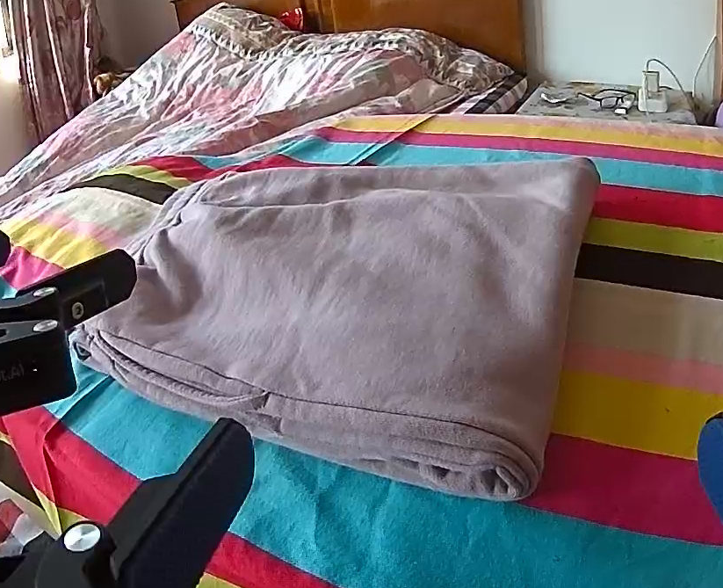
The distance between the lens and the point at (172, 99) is 168.6 cm.
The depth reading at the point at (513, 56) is 156.3 cm.
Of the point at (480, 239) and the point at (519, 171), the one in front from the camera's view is the point at (480, 239).
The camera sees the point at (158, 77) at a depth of 172.8 cm.
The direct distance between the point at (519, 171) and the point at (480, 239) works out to 10.6 cm.
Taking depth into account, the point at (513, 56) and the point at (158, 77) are 122.5 cm apart.
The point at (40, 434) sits 30.9 cm from the camera.
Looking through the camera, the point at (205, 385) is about 25.9 cm away.
